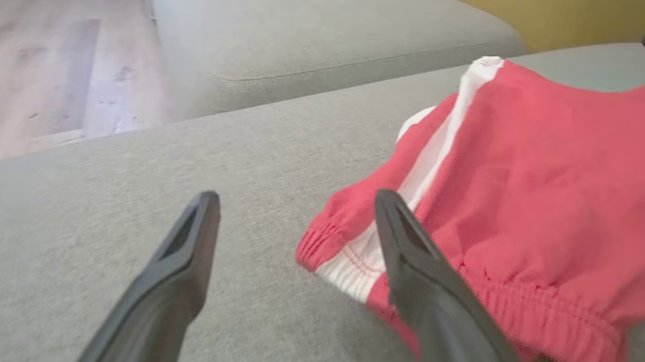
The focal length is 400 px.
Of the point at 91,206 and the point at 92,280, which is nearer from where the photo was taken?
the point at 92,280

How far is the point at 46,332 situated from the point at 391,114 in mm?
271

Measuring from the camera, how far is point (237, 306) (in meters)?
0.180

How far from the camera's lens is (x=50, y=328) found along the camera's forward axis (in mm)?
168

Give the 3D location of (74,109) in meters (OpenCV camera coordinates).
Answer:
(-0.749, -0.216, 1.147)

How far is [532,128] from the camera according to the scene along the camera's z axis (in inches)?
9.97

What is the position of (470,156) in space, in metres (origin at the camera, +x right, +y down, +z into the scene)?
(0.082, -0.014, 0.226)

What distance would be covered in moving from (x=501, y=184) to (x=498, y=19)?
2.022 ft

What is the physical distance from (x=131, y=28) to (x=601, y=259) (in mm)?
2043

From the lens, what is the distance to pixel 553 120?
257mm

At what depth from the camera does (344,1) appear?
0.698 m

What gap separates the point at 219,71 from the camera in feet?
1.752

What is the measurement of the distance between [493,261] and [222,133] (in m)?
0.232

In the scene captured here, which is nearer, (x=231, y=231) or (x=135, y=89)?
(x=231, y=231)

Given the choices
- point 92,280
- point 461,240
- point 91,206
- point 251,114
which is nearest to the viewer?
point 461,240

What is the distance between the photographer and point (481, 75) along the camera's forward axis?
0.321 m

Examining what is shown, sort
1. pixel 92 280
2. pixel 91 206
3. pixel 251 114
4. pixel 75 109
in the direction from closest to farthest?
pixel 92 280
pixel 91 206
pixel 251 114
pixel 75 109

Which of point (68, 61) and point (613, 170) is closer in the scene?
point (613, 170)

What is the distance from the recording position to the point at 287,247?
208 mm

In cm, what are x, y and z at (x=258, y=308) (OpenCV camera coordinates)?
(-2.9, 5.8, 18.0)

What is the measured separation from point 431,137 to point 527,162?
5.2cm

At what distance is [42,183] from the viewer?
257 millimetres

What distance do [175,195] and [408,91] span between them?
0.239 m
